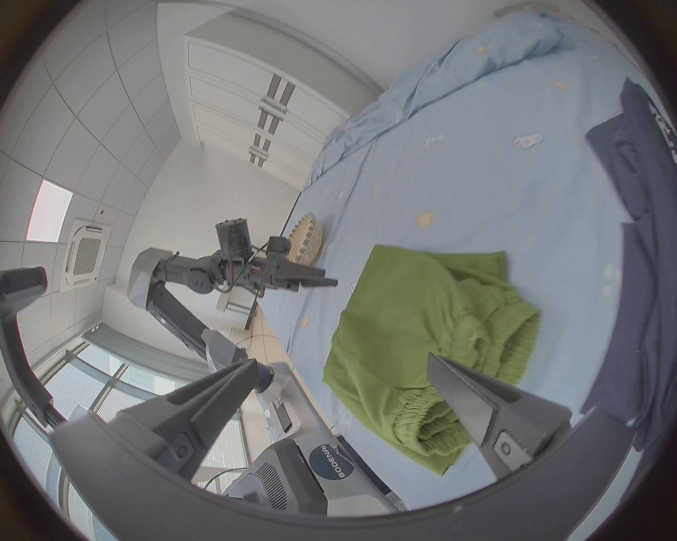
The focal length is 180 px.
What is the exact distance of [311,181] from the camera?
1249mm

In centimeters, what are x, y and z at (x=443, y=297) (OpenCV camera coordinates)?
(12.3, 3.1, 19.5)

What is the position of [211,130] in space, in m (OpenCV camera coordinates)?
(-1.491, -1.664, 1.548)

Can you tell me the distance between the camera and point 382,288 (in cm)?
28.3

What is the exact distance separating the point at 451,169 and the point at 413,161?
0.130m

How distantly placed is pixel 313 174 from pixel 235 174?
2730 mm

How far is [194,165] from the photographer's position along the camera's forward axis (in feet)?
8.421

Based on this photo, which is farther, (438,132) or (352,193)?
(352,193)

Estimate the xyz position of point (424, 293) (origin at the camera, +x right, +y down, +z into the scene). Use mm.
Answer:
(114, 30, 225)

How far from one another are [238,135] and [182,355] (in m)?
3.918

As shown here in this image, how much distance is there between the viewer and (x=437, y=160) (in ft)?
1.072

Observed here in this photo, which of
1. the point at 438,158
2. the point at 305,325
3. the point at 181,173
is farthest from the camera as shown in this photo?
the point at 181,173

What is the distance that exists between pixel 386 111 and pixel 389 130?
0.083 metres

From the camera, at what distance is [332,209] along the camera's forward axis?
69.5cm

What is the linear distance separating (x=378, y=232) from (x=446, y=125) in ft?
1.073

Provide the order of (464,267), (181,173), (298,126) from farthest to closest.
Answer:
(181,173) > (298,126) > (464,267)

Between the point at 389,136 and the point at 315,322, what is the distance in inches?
26.58

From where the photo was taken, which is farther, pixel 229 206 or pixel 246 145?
pixel 229 206

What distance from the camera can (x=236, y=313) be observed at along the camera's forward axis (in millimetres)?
3311

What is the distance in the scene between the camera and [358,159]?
2.277 ft

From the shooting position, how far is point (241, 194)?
3052 mm

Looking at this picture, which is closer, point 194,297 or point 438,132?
point 438,132

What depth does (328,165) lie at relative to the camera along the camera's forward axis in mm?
997
